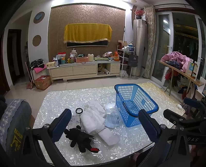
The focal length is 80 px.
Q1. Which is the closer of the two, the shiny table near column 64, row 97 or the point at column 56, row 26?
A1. The shiny table near column 64, row 97 is closer to the camera.

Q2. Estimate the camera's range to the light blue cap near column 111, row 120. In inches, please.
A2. About 16.3 in.

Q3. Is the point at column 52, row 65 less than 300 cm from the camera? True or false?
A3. True

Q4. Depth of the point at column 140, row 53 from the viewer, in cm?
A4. Its depth is about 188.3 cm.

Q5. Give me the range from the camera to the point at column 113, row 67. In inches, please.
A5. Roughly 76.3 in from the viewpoint.

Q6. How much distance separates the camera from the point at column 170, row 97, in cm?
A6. Roughly 61.3 cm.

